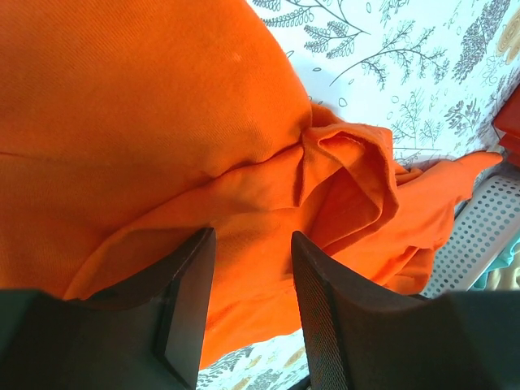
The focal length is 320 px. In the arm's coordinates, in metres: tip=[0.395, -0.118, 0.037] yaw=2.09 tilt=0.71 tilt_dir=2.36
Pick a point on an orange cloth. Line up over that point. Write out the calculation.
Orange cloth: pixel (159, 119)
Going straight down, the gripper lands at: (247, 233)
Offset right in the picture ≈ -0.029 m
Offset up in the picture ≈ 0.065 m
Picture right, in the arm's axes = (cos(yaw), sin(yaw)) = (cos(2.09), sin(2.09)) = (-0.496, 0.868)
Picture up, in the arm's axes = (-sin(yaw), cos(yaw)) = (-0.868, -0.496)
Move = offset right * picture right + offset up * picture up = -0.029 * (-0.496, 0.868) + 0.065 * (-0.868, -0.496) = (-0.042, -0.057) m
New position = tip + move = (0.395, -0.118) + (-0.042, -0.057) = (0.353, -0.175) m
Length of the move = sqrt((-0.042)^2 + (-0.057)^2) = 0.071 m
Lined up to begin with (within 0.02 m)? 0.071 >= 0.02, so no
